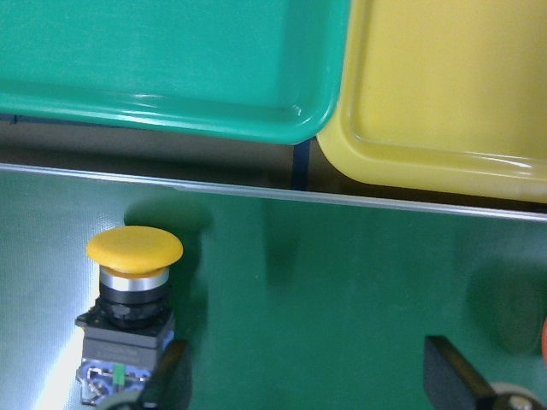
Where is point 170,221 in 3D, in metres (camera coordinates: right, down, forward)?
(-0.049, 0.008, 0.187)

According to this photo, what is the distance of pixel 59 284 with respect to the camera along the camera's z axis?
0.629ft

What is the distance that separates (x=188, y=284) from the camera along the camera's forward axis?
191mm

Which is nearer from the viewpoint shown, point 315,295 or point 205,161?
point 315,295

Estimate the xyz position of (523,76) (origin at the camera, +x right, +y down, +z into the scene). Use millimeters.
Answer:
(152, -79, 242)

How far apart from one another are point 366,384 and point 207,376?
3.11 inches

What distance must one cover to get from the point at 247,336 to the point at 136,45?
0.593ft

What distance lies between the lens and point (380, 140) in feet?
0.811

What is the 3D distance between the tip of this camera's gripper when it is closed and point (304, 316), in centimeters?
3.3

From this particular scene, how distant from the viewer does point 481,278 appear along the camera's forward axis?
0.624ft

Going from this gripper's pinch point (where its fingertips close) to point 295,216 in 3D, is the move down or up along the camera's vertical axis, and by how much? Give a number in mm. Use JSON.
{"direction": "up", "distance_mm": 52}

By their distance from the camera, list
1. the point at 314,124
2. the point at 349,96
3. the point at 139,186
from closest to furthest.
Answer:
the point at 139,186 < the point at 314,124 < the point at 349,96

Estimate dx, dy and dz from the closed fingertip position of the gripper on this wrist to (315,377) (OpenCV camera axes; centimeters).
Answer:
(0.8, 2.8, 3.7)

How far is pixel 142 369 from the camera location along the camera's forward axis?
0.168 m

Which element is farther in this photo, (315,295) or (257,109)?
(257,109)

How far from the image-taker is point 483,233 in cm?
18.7

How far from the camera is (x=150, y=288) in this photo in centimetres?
16.9

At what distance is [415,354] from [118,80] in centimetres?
22.7

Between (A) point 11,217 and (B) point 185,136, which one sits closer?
(A) point 11,217

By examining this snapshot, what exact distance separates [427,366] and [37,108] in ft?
0.759

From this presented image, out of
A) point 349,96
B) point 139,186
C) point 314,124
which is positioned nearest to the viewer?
point 139,186

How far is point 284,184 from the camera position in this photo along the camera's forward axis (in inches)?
9.97

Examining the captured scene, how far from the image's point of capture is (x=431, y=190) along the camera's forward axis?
0.773 ft

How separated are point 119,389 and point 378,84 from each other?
0.701ft

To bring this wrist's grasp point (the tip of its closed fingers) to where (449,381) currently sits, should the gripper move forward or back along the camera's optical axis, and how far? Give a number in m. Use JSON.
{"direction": "back", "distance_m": 0.036}

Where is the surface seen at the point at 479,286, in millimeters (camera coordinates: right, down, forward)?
(98, 39, 191)

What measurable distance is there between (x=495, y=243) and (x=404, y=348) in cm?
6.7
